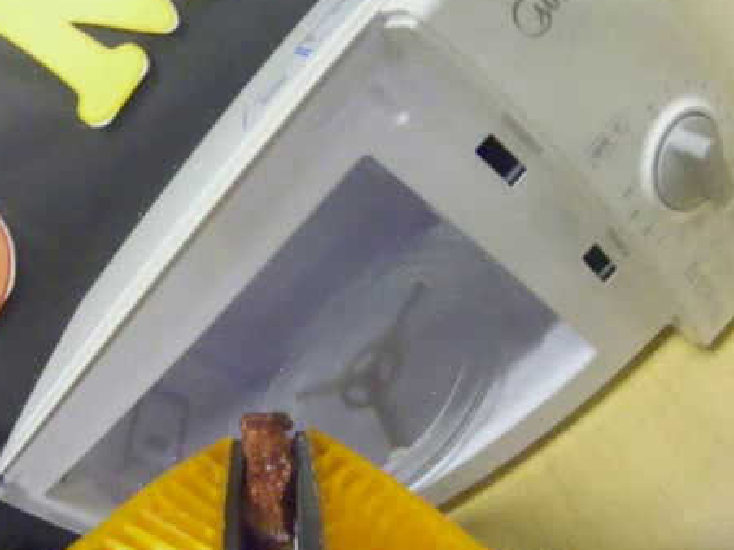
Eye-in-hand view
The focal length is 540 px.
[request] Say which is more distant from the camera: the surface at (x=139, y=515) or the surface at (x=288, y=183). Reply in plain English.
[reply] Ranking the surface at (x=139, y=515) and the surface at (x=288, y=183) by depth, the farther comes out as the surface at (x=288, y=183).
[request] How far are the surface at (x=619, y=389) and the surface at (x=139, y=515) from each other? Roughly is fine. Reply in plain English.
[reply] The surface at (x=619, y=389) and the surface at (x=139, y=515) sit about 27 cm from each other.
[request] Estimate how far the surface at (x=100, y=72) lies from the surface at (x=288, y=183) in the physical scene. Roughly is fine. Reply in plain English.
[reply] From the surface at (x=288, y=183) to the surface at (x=100, y=72) it is 49 cm.
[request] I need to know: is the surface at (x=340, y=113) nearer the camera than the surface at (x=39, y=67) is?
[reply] Yep
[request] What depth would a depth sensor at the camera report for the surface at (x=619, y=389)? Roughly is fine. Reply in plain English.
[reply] The z-distance from the camera to the surface at (x=619, y=389) is 27 cm.
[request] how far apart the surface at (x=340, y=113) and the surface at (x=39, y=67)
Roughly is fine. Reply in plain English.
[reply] The 3D distance between the surface at (x=340, y=113) and the surface at (x=39, y=67) comes to 54 cm.
